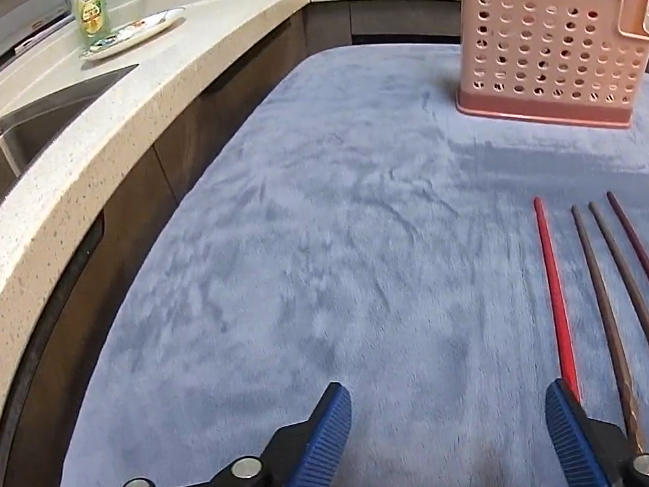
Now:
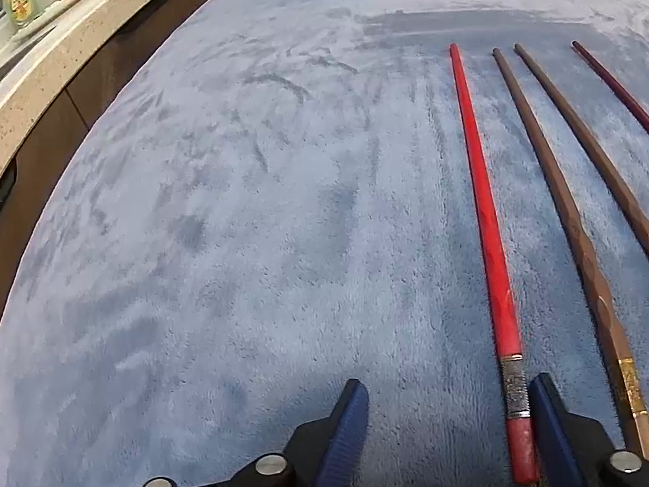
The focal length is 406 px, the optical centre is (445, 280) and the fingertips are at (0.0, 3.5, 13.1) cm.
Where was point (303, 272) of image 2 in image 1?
[429, 410]
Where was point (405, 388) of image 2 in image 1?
out of view
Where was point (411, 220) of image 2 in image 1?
[511, 376]
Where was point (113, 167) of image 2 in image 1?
[223, 259]
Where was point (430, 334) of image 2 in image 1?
[523, 465]
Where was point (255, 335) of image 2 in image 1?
[391, 455]
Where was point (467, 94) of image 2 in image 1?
[552, 257]
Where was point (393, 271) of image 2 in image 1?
[498, 417]
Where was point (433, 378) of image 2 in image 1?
out of view
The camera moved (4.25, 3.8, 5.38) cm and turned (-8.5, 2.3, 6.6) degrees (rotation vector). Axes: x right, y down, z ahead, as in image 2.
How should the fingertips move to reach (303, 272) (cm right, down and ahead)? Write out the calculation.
In image 1: (429, 410)
Lens distortion: small
With the camera's turn undone = (429, 410) rotated by (8.5, -2.3, -6.6) degrees = (425, 348)
Disparity in x = 425 − 303 = 122 px
Pixels from centre = 425 − 445 = -20 px
Depth = (focal length × move right − pixels from centre × move ahead) / disparity = (406 × 4.25 − (-20) × 5.38) / 122 = (1725.5 − (-107.6)) / 122 = 1833.1 / 122 = 15.0 cm
Right of the camera ≈ -5.5 cm
Down from the camera ≈ -0.3 cm
Offset = (right, down, depth) − fingertips = (-5.5, -0.3, 15.0) − (0.0, 3.5, 13.1) = (-5.5, -3.8, 1.9) cm
Between the fingers? no
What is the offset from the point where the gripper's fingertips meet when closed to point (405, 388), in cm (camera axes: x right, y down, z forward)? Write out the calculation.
In image 1: out of view, so can't triangulate
Depth by eye ≈ 12.2 cm
Right of the camera = (x − centre x) × depth / focal length = (405 − 445) × 12.2 / 406 = -1.2 cm
Down from the camera = (y − centre y) × depth / focal length = (388 − 280) × 12.2 / 406 = 3.2 cm
Offset = (right, down, depth) − fingertips = (-1.2, 3.2, 12.2) − (0.0, 3.5, 13.1) = (-1.2, -0.3, -0.9) cm
Between the fingers? yes
